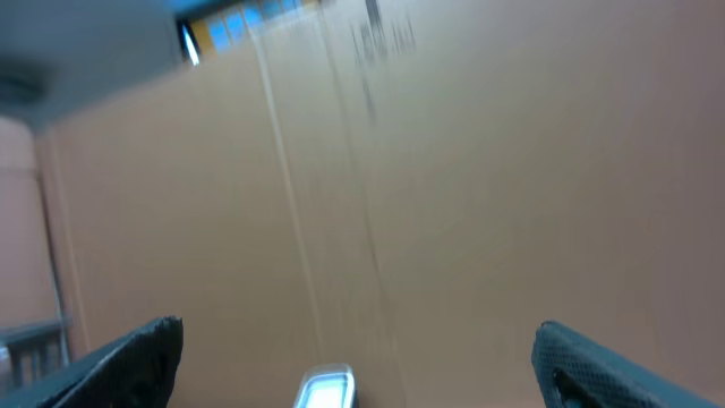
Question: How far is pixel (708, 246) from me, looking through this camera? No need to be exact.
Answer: Around 0.51 m.

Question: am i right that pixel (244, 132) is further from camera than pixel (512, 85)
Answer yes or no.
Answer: Yes.

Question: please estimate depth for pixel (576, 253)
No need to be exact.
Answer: Around 0.56 m.

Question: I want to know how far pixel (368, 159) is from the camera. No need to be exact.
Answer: Around 0.66 m.

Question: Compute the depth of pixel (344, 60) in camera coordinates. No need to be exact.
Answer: Around 0.67 m.

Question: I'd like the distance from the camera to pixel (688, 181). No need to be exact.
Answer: Around 0.51 m.

